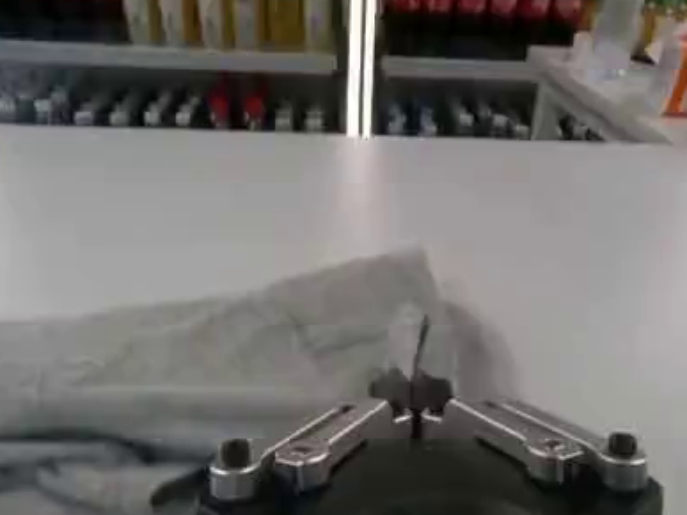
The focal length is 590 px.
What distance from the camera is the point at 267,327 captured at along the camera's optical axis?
0.29 meters

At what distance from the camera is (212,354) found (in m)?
0.28

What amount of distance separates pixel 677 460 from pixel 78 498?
235 mm

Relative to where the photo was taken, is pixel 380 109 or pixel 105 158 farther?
pixel 380 109

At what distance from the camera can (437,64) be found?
1.25 meters

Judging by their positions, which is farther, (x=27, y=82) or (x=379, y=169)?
(x=27, y=82)

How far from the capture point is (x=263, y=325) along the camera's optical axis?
0.959 ft

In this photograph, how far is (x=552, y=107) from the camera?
1121mm

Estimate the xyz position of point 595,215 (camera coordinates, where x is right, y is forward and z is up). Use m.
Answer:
(0.198, 0.444, 0.033)

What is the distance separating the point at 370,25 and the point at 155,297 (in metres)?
0.93

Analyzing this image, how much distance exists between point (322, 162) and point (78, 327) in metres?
0.28

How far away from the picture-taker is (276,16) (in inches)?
48.87

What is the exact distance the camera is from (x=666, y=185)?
50.7cm

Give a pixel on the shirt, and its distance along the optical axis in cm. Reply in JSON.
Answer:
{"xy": [142, 372], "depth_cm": 27.4}

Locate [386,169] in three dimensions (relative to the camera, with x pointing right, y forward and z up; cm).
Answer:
(3.8, 51.2, 7.6)

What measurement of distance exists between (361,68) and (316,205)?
805mm

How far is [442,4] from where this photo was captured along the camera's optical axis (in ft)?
4.02

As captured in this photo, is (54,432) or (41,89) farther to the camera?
(41,89)
